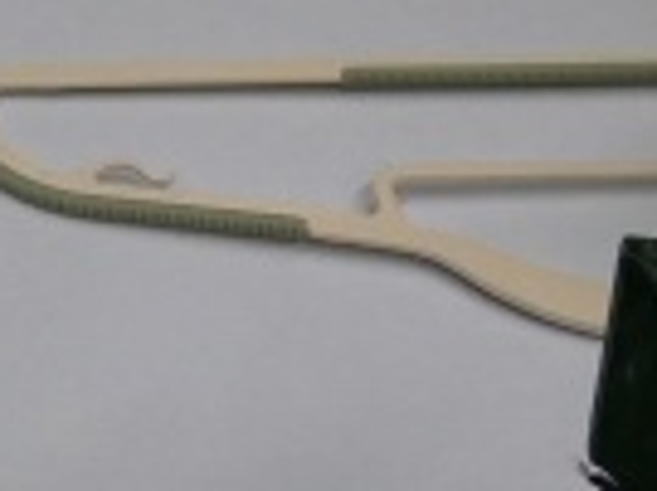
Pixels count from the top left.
Estimate, in the real 3D scene, the distance from the spot at (148, 109) to the spot at (605, 138). (Unit: inches) -> 6.2 inches
Of the spot at (343, 425) and the spot at (148, 109), which is a longer way from the camera? -> the spot at (148, 109)
What distance separates the spot at (31, 371) from the camera in inches? -> 10.5 inches
